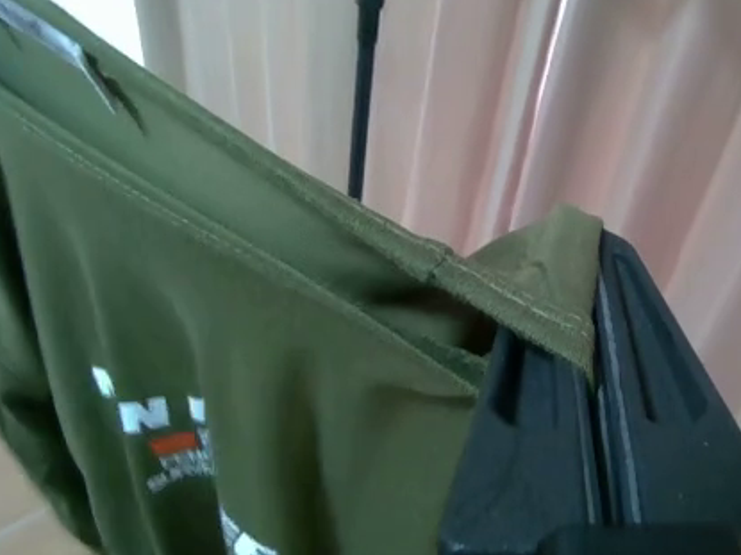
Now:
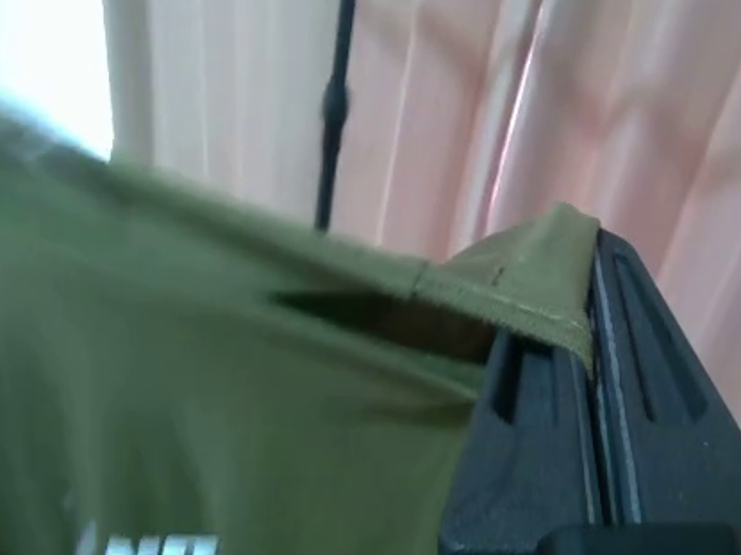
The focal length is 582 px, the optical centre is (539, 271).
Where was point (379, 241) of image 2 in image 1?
[420, 151]
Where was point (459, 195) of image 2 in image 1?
[502, 99]
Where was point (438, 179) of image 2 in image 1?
[479, 82]
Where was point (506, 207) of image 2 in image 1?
[552, 109]
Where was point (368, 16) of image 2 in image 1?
out of view
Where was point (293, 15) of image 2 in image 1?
out of view
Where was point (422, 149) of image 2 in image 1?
[462, 49]
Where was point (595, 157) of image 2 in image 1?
[649, 51]
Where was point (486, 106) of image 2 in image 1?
out of view
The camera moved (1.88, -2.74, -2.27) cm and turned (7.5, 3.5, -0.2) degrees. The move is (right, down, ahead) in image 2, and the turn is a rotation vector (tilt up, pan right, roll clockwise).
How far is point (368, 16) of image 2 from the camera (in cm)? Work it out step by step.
Same point in image 1: out of view, so can't triangulate
Depth ~ 99.6 cm
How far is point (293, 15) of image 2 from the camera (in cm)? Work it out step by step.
Same point in image 1: out of view, so can't triangulate
Depth ~ 112.2 cm
